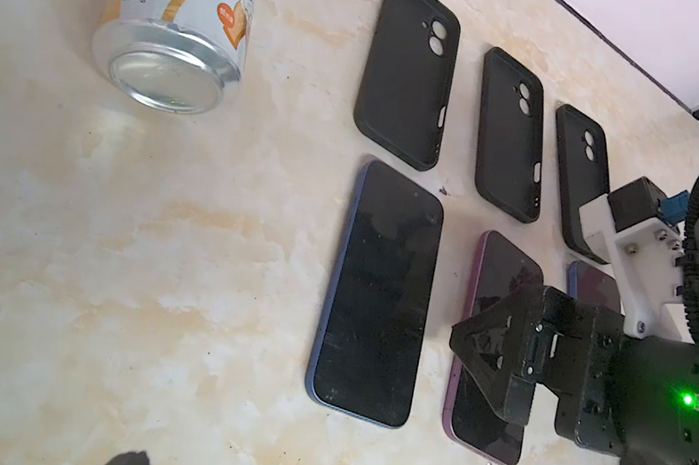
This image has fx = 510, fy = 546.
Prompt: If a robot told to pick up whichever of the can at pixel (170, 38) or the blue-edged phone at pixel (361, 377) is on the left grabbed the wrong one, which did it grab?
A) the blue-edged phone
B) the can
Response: A) the blue-edged phone

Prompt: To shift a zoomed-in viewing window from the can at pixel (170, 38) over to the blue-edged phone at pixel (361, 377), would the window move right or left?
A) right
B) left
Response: A) right

